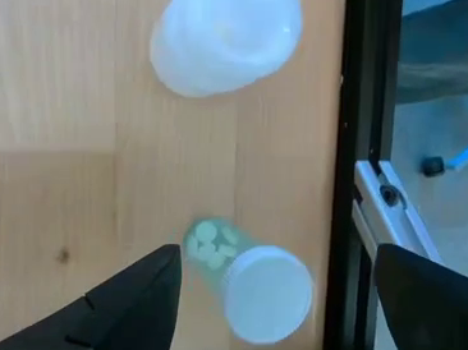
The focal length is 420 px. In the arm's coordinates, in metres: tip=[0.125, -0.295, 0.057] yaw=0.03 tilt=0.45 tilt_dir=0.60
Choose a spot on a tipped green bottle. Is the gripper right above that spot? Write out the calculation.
Tipped green bottle: pixel (247, 279)
Spot straight below the gripper: (270, 261)
Gap right in the picture ≈ -0.006 m
Gap up in the picture ≈ -0.005 m
Picture right, in the arm's axes = (cos(yaw), sin(yaw)) = (cos(0.03), sin(0.03)) = (1.000, 0.030)
Picture up, in the arm's axes = (-sin(yaw), cos(yaw)) = (-0.030, 1.000)
Move = gap right × picture right + gap up × picture up = -0.006 × (1.000, 0.030) + (-0.005) × (-0.030, 1.000) = (-0.006, -0.005) m
Goal = tip + move = (0.125, -0.295) + (-0.006, -0.005) = (0.119, -0.300) m
Distance to move = √((-0.006)² + (-0.005)²) = 0.008 m
Lined up (within 0.02 m)? 0.008 < 0.02, so yes
